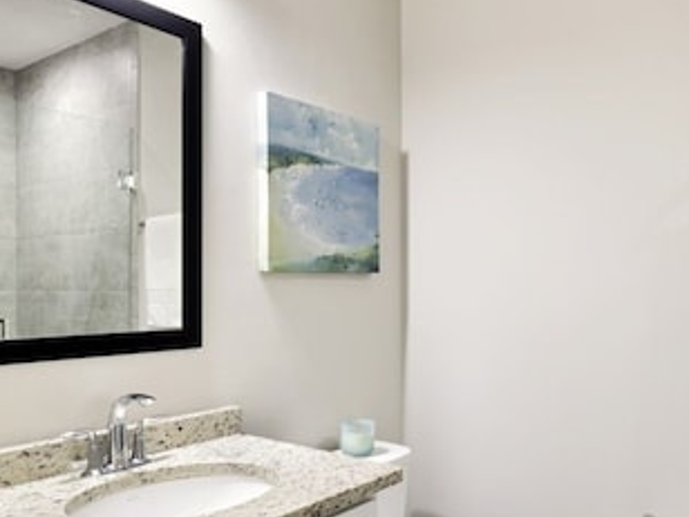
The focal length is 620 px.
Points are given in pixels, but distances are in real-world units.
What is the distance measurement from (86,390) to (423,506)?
127 cm

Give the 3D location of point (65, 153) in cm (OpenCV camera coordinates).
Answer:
(-57, -21, 137)

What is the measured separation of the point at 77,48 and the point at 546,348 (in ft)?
4.72

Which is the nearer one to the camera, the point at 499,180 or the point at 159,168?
the point at 159,168

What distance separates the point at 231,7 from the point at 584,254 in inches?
46.4

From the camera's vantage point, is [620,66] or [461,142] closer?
[620,66]

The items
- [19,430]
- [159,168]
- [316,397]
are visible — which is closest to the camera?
[19,430]

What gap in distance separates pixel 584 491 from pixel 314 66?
1.50 m

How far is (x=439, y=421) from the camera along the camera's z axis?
2.09 meters

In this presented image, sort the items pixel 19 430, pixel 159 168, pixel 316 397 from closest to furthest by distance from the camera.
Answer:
1. pixel 19 430
2. pixel 159 168
3. pixel 316 397

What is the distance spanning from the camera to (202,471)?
1336mm

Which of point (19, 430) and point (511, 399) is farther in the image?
point (511, 399)

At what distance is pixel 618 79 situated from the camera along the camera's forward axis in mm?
1738

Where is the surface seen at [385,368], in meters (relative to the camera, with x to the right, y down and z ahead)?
(0.15, 0.38, 2.13)

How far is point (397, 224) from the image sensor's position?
2.20m

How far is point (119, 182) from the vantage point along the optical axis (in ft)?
4.75

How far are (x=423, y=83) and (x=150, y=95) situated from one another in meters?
1.01

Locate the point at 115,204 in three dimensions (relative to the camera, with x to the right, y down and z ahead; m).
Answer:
(-0.49, -0.11, 1.44)

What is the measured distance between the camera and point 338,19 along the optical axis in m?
2.02

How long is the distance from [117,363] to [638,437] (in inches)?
53.7

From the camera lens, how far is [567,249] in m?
1.81

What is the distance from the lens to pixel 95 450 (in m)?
1.27

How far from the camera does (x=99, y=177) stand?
55.9 inches
